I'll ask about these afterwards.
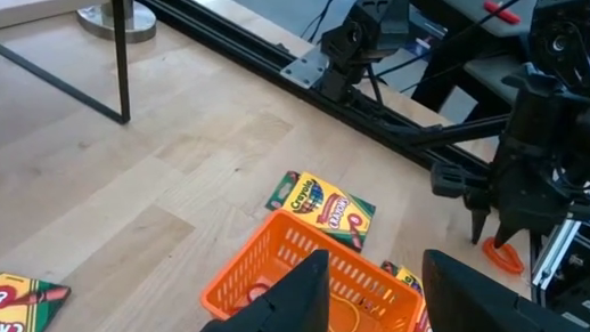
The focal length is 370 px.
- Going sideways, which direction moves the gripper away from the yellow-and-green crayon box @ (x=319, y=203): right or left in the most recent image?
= right
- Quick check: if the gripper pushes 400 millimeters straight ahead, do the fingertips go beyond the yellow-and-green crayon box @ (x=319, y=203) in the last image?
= Yes
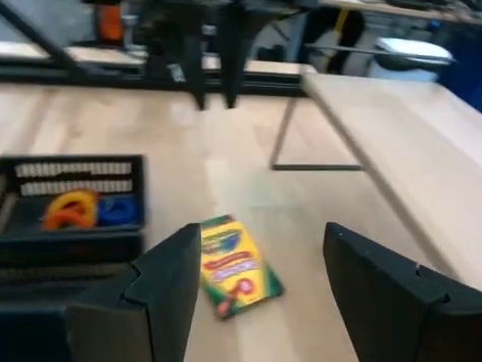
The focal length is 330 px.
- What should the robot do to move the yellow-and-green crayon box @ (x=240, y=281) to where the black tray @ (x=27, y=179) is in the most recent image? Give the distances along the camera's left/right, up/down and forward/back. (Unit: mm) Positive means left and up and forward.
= [+241, +101, +45]
